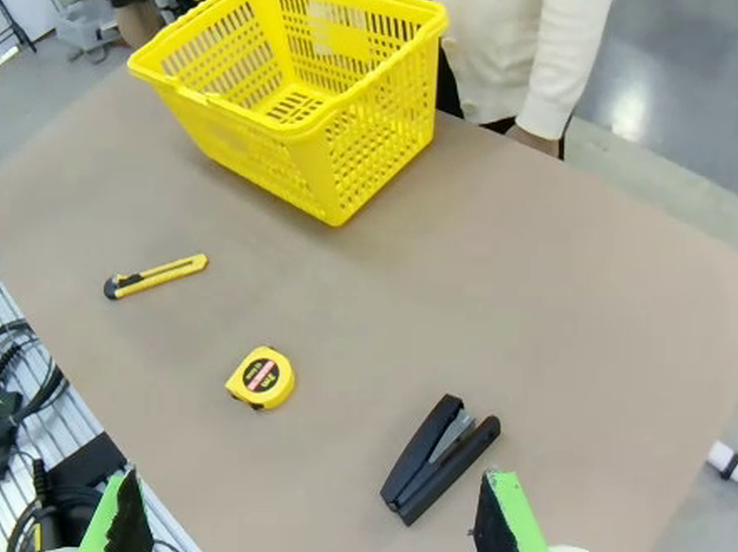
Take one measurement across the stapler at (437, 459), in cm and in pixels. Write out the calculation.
Physical size: about 5.1 cm
Edge pixels: (413, 438), (458, 476)
Size in pixels = sqrt((458 - 413)^2 + (476 - 438)^2) = 59 px
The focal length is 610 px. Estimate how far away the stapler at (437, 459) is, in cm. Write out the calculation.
Depth = focal length * physical size / size in pixels = 610 * 5.1 / 59 = 52.7 cm
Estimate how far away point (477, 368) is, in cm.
56.7
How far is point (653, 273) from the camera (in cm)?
56.5
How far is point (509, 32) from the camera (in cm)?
73.5
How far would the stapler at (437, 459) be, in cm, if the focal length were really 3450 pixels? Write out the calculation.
Depth = focal length * physical size / size in pixels = 3450 * 5.1 / 59 = 298.2 cm
